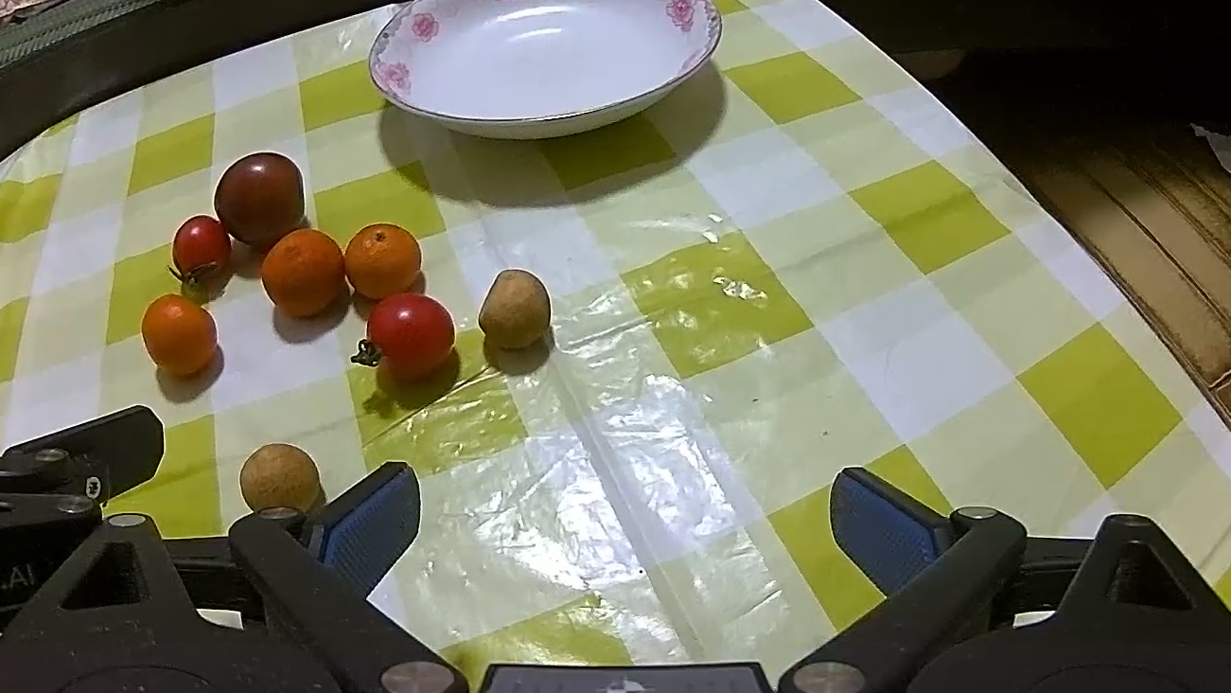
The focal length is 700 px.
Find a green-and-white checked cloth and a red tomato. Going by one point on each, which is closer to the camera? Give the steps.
Green-and-white checked cloth: pixel (795, 275), depth ~ 27.1 cm
Red tomato: pixel (412, 335), depth ~ 22.7 cm
Depths: 22.7 < 27.1
Closer: red tomato
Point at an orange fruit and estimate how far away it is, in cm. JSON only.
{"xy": [301, 271], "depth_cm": 24.5}
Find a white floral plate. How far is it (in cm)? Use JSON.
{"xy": [537, 48], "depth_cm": 37.5}
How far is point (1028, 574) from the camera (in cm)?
7.5
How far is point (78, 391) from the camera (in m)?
0.23
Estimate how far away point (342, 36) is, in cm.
39.6
